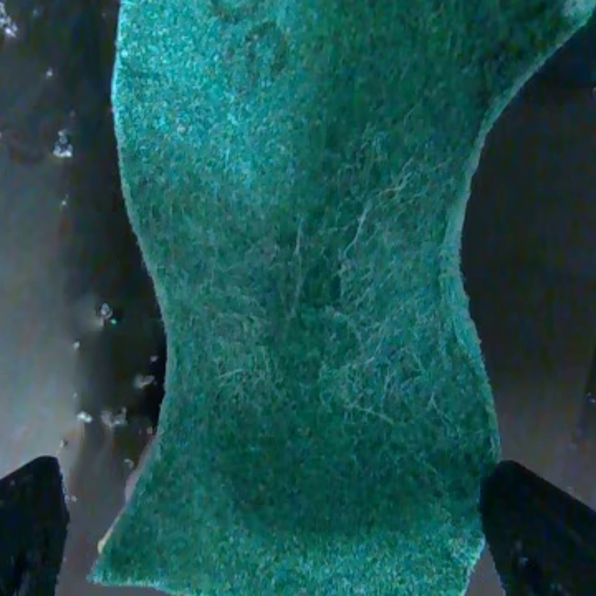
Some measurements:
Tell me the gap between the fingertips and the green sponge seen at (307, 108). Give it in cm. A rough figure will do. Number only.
6
